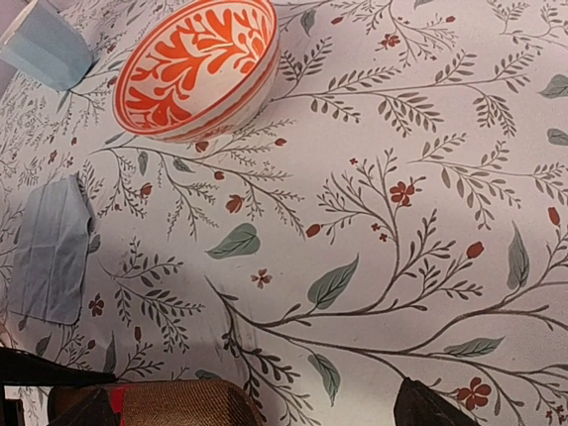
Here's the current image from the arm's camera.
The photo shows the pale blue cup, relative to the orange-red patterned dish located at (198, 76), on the left.
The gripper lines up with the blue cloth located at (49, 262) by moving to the left.
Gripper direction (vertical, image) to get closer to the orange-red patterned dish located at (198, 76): up.
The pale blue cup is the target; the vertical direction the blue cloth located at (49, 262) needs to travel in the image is up.
